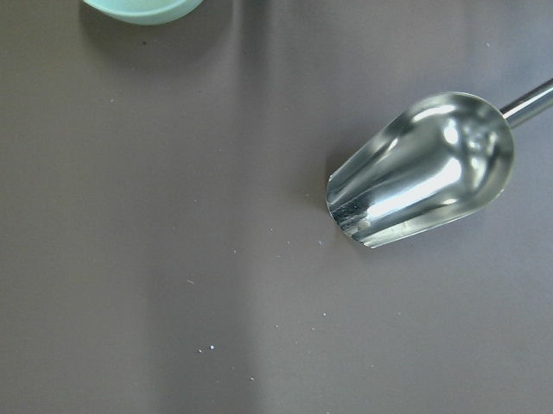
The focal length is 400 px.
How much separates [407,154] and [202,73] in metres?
0.189

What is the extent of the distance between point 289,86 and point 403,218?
15.0 cm

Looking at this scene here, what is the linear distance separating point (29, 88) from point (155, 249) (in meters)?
0.183

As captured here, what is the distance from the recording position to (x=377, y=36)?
0.351m

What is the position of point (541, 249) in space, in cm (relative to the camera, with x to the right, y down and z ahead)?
(23.0, 3.8, 34.7)

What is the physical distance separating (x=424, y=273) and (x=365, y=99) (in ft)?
0.529

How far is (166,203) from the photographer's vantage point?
352 millimetres

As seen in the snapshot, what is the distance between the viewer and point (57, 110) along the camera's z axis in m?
0.354

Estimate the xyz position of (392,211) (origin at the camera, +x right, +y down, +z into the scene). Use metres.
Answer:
(0.093, 0.005, 0.323)

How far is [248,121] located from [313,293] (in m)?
0.162

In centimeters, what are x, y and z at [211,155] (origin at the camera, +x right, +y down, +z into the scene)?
(-5.8, -4.4, 35.2)

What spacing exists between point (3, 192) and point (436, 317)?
39.8cm

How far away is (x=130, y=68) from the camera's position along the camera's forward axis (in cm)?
35.4

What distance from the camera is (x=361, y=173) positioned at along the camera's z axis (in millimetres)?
327

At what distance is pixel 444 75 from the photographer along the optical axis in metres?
0.350

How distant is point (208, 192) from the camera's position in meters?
0.352

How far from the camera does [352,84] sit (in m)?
0.351

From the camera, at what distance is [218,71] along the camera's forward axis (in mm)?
353
